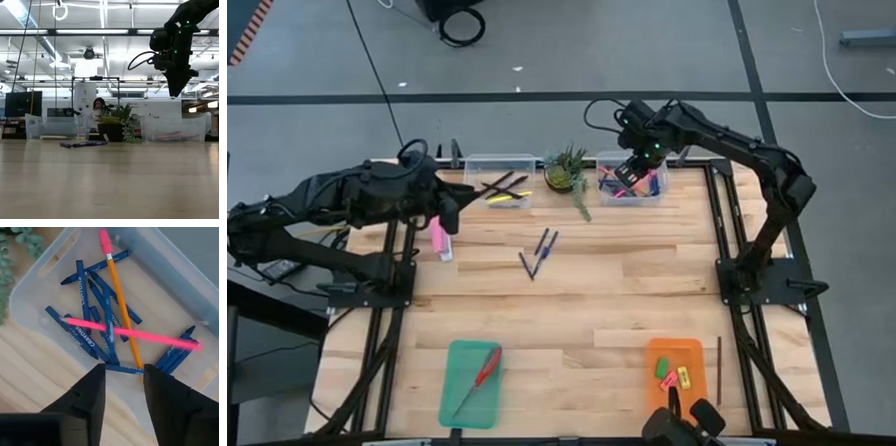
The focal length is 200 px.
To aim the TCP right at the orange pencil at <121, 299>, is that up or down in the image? up
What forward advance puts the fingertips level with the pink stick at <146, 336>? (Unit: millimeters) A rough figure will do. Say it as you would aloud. one hundred thirty-four millimetres
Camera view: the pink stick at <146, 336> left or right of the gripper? right
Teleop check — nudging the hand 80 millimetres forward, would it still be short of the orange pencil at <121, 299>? yes
